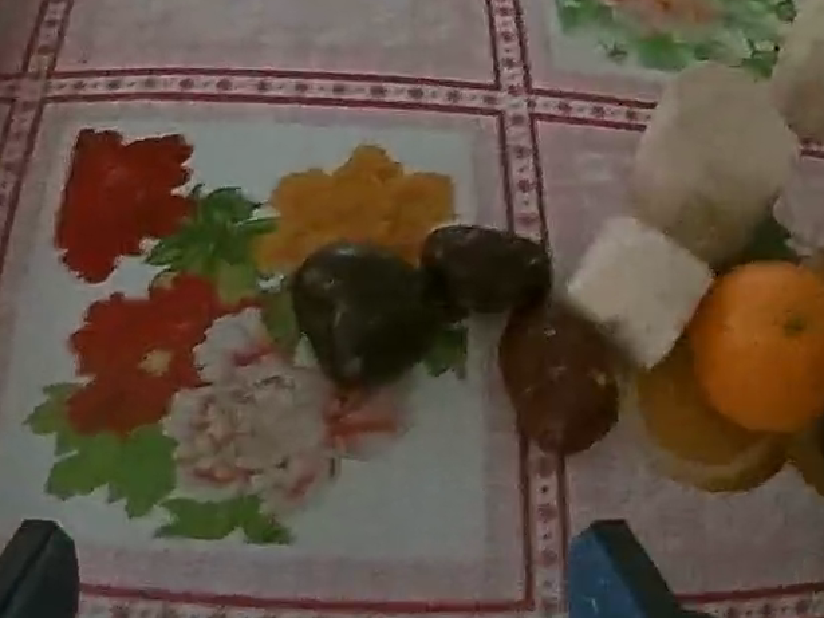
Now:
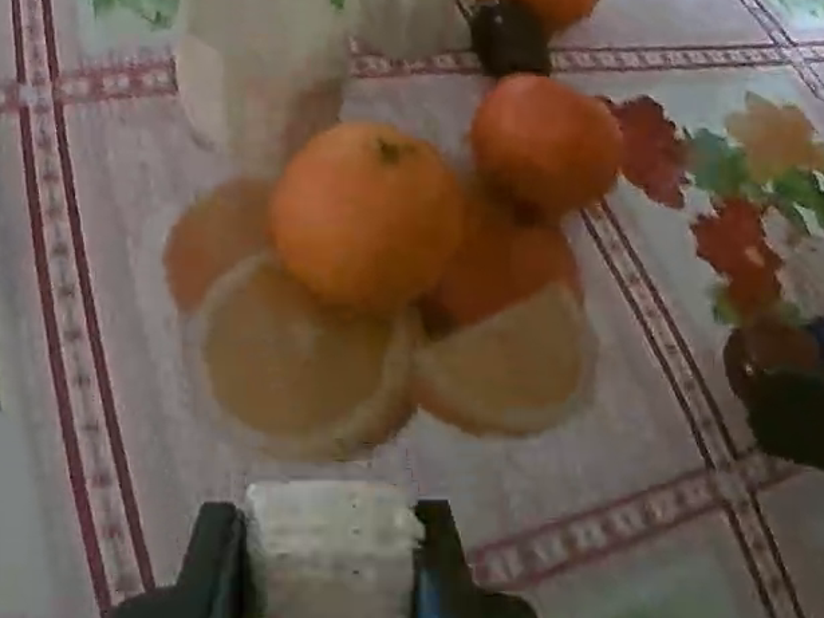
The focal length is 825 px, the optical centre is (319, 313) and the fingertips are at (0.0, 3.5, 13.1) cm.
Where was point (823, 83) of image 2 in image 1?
out of view
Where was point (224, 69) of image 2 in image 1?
[707, 161]
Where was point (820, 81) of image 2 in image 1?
out of view
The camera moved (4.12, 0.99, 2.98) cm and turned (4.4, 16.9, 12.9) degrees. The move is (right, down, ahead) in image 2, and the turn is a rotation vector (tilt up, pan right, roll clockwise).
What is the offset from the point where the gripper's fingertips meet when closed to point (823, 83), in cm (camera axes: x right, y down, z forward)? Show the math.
Same point in image 1: out of view, so can't triangulate
Depth: about 24.0 cm
Right of the camera: about 17.5 cm
Down from the camera: about -8.0 cm
Offset = (right, down, depth) - fingertips = (17.5, -8.0, 24.0) - (0.0, 3.5, 13.1) = (17.5, -11.5, 10.9) cm
Between the fingers? no
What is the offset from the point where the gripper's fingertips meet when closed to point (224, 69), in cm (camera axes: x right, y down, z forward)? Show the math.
Same point in image 1: (707, 161)
Lens distortion: too large to triangulate
Depth: about 15.0 cm
Right of the camera: about -1.8 cm
Down from the camera: about -4.6 cm
Offset = (right, down, depth) - fingertips = (-1.8, -4.6, 15.0) - (0.0, 3.5, 13.1) = (-1.8, -8.1, 1.9) cm
Between the fingers? no
